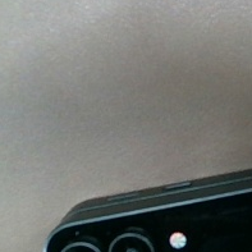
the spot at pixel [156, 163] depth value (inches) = 5.4
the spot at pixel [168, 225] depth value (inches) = 4.9
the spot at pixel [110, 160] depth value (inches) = 5.5
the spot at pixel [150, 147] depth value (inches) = 5.4
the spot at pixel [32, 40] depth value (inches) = 5.4
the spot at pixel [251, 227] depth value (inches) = 4.7
